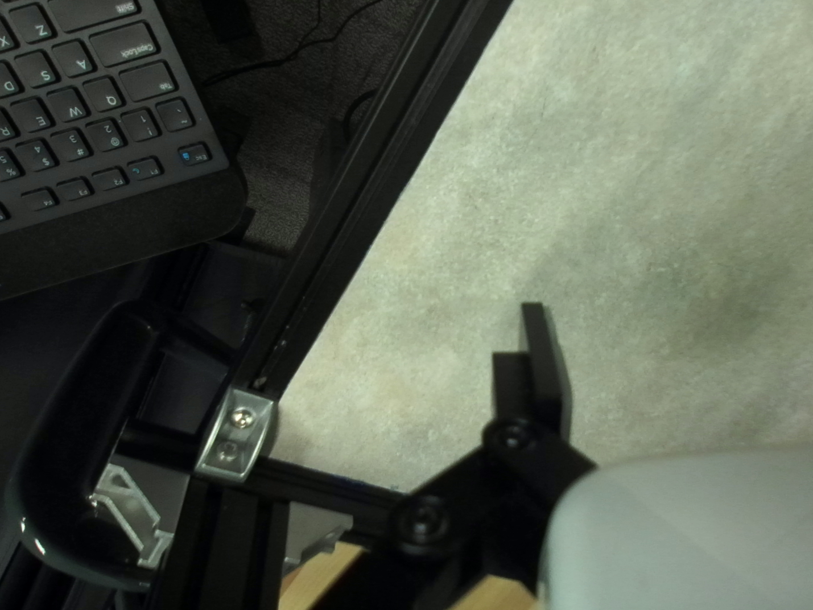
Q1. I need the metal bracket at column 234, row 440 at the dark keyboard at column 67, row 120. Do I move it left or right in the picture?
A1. left

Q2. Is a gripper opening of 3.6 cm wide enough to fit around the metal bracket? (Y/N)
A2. Y

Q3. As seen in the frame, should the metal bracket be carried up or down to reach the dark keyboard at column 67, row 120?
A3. up

